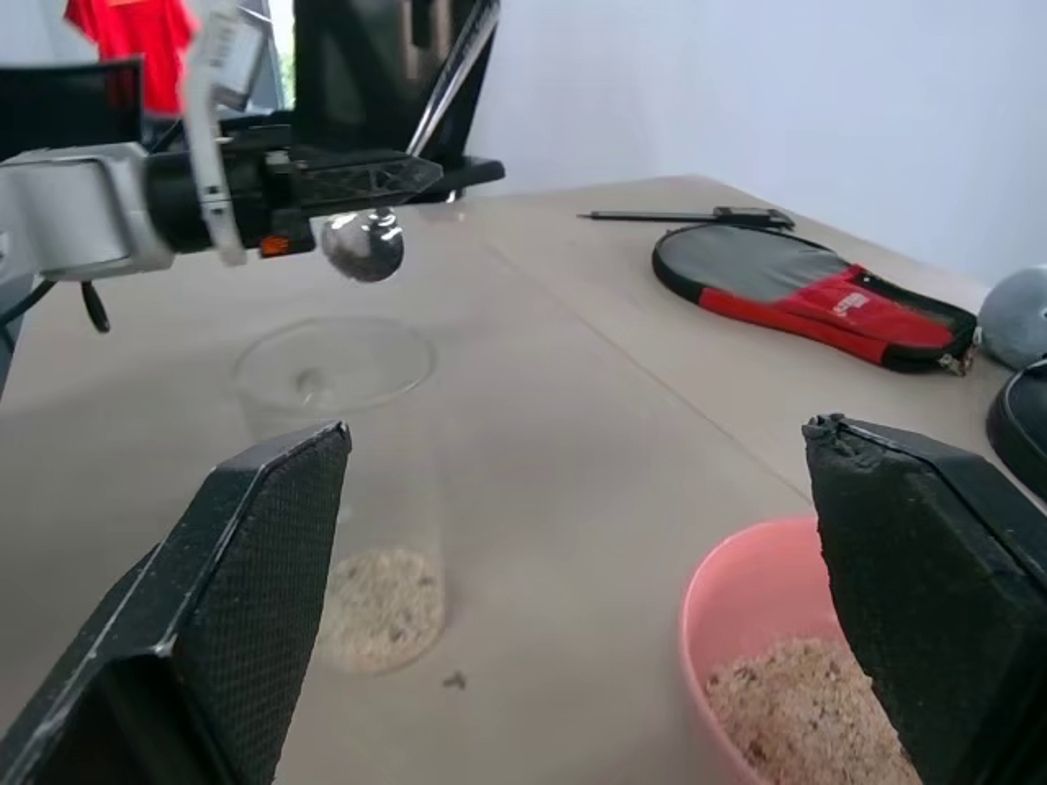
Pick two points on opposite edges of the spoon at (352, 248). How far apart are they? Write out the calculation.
True span ≈ 4.4 cm
Edges: (324, 253), (404, 241)
Span in the image = √((404 − 324)² + (253 − 241)²) = 81 px
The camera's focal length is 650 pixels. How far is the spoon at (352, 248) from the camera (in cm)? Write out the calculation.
Distance from the camera = focal length × true span / span in the image = 650 × 4.4 / 81 = 35.3 cm
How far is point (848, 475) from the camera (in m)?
0.085
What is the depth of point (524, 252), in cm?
62.4
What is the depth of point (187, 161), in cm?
29.2
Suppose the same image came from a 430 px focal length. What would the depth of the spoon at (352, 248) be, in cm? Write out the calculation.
Distance from the camera = focal length × true span / span in the image = 430 × 4.4 / 81 = 23.4 cm
